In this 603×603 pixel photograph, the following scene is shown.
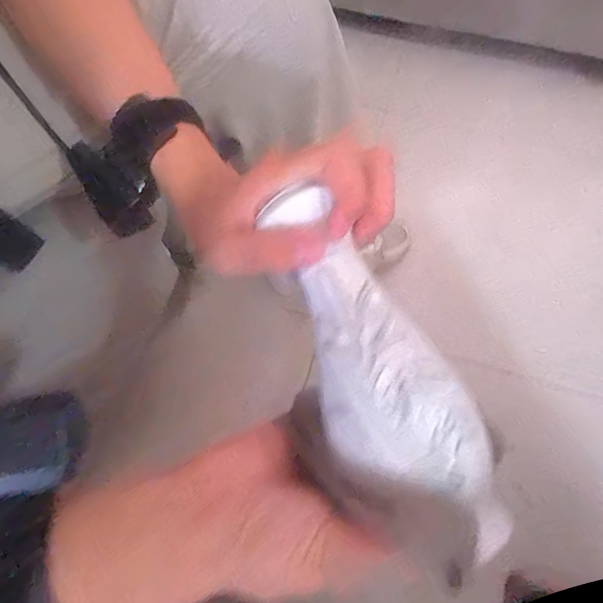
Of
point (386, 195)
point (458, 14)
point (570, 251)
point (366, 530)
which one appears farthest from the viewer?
point (570, 251)

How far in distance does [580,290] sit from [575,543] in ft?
1.785

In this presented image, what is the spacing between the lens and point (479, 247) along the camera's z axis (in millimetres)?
1203

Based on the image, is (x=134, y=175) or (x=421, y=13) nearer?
(x=134, y=175)

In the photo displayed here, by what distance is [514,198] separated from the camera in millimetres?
1137

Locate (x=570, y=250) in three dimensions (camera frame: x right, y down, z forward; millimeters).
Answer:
(704, -132, 991)

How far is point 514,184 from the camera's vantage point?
111.6 centimetres

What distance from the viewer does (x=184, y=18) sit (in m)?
0.302

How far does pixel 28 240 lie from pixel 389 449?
30.9 centimetres

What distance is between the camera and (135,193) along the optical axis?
0.274m

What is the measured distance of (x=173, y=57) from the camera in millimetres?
307

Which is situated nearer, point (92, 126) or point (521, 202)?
point (92, 126)

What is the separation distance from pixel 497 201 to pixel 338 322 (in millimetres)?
1180

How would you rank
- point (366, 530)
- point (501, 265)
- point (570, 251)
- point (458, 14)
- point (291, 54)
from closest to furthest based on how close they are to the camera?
point (366, 530), point (291, 54), point (458, 14), point (570, 251), point (501, 265)

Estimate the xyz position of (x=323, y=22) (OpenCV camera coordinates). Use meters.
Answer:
(0.021, -0.270, 0.366)

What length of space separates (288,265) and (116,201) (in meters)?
0.164

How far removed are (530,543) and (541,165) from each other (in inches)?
37.12

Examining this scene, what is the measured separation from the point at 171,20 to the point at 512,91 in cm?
114.9

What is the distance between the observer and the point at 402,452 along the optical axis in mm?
150

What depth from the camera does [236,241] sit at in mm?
205

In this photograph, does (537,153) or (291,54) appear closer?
(291,54)

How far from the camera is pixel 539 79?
1045mm

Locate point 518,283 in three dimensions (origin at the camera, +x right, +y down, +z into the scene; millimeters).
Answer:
(626, -51, 1094)
